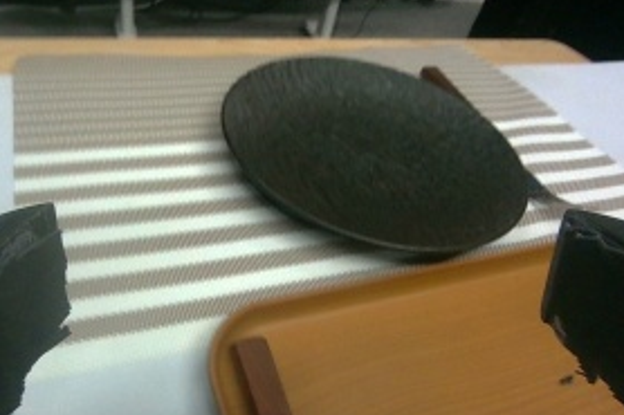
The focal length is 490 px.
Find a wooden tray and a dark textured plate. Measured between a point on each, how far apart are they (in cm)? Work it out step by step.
Wooden tray: pixel (434, 386), depth ~ 22.5 cm
Dark textured plate: pixel (375, 155), depth ~ 33.9 cm
Offset across the image ~ 11.9 cm
Depth offset = 33.9 - 22.5 = 11.4 cm
Straight-line distance = sqrt(offset across the image**2 + depth offset**2) = sqrt(11.9**2 + 11.4**2) = 16.5 cm
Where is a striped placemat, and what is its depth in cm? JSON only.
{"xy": [182, 250], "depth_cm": 26.1}
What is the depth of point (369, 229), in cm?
26.9
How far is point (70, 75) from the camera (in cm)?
36.7
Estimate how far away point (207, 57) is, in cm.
43.1
